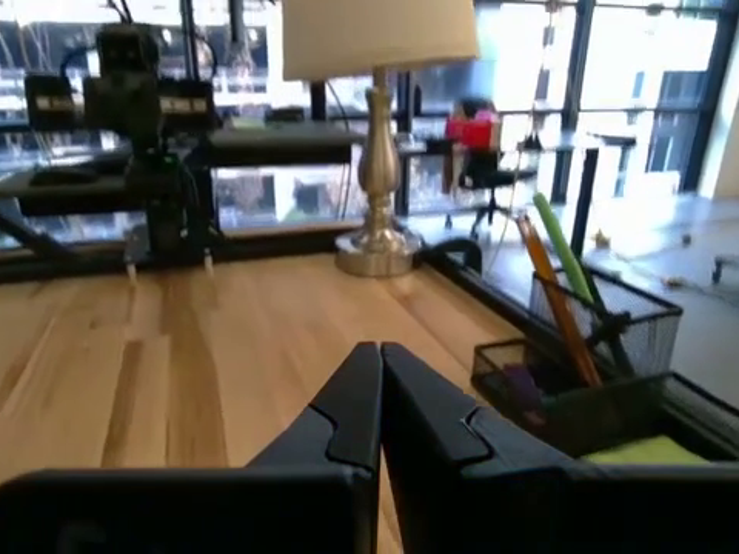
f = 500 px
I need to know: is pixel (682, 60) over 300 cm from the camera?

yes

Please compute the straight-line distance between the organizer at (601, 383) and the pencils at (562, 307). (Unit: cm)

6.4 cm

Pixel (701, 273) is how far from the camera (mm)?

3030 mm

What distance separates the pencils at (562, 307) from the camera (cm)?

40.8 cm

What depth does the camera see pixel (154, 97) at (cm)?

50.6 cm

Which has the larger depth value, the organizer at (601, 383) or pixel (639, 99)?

pixel (639, 99)

